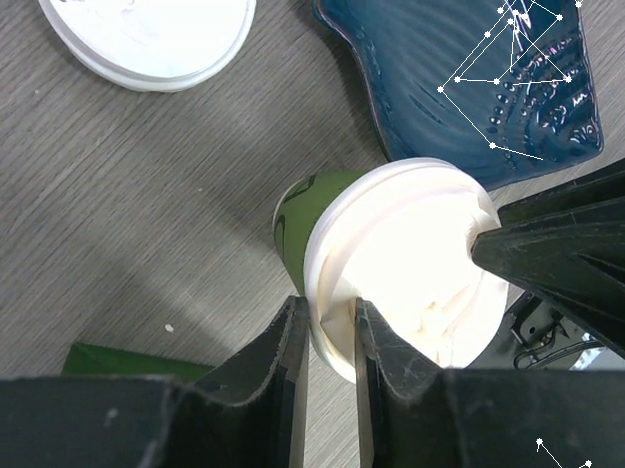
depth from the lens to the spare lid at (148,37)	17.3 centimeters
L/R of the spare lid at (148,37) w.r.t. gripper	left
